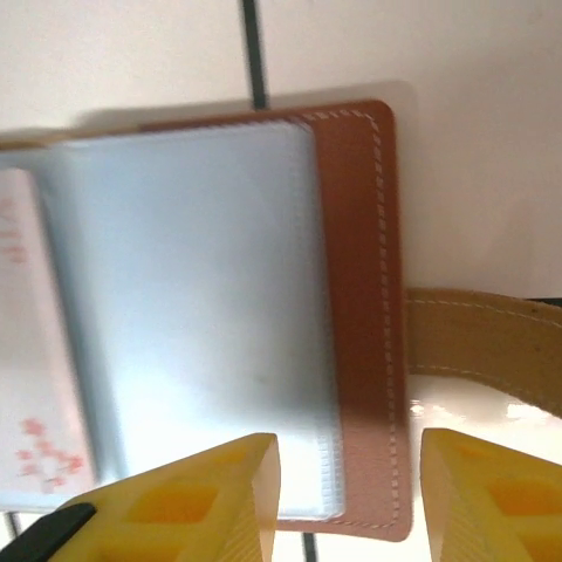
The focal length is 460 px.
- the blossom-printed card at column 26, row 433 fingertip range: 3.7 inches.
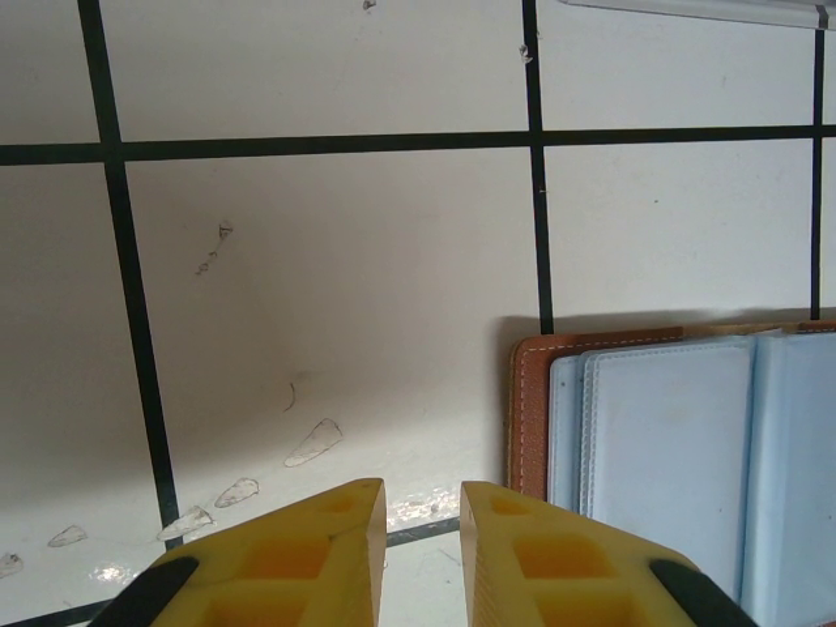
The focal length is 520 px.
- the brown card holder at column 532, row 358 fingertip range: 2.1 inches.
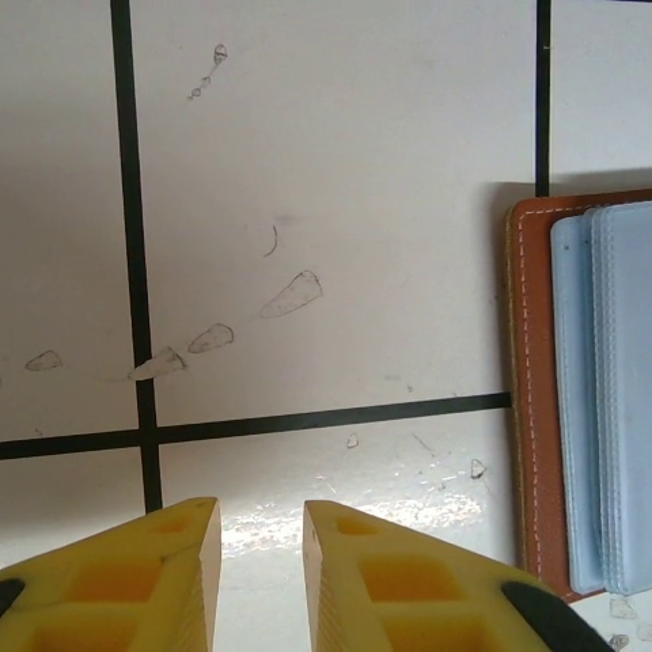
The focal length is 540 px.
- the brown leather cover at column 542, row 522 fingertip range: 3.2 inches.
